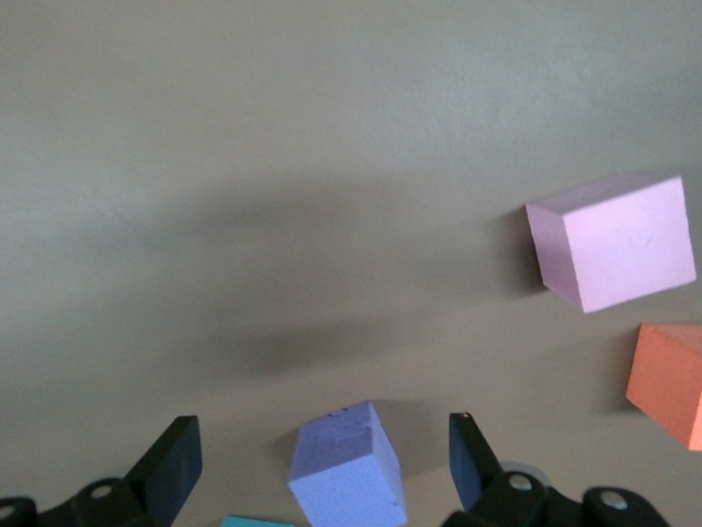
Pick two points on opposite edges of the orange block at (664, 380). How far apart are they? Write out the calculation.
Physical size ≈ 6.9 cm
Edges: (664, 324), (664, 428)
Apparent size = 428 − 324 = 104 px
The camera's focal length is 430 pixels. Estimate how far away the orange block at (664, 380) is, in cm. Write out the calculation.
Depth = focal length × physical size ÷ apparent size = 430 × 6.9 ÷ 104 = 28.5 cm
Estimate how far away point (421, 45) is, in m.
0.260
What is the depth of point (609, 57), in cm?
25.9
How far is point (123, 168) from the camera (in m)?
0.281
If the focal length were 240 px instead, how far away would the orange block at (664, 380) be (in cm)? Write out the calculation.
Depth = focal length × physical size ÷ apparent size = 240 × 6.9 ÷ 104 = 15.9 cm
